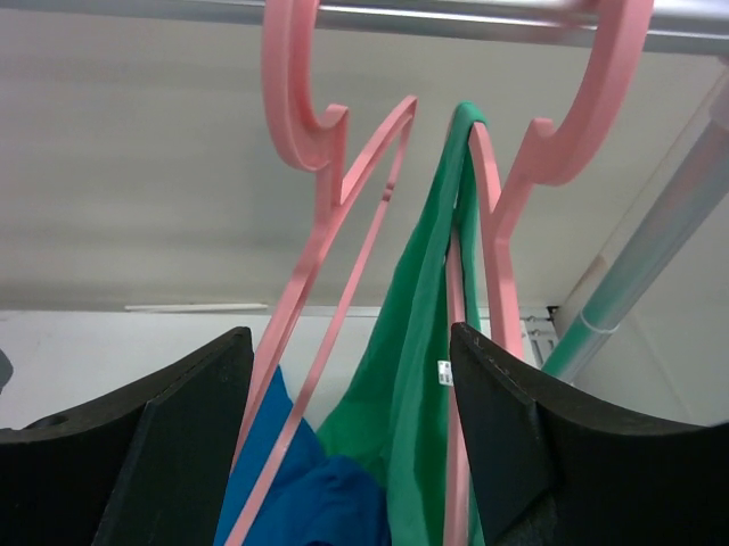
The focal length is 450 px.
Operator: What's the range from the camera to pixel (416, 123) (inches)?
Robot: 21.3 in
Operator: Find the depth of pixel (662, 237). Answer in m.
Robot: 0.197 m
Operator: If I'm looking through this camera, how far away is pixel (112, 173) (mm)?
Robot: 577 mm
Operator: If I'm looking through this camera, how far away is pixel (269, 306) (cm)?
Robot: 79.1 cm
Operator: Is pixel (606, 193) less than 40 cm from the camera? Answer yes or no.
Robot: No
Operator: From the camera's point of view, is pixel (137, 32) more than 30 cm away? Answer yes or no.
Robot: Yes
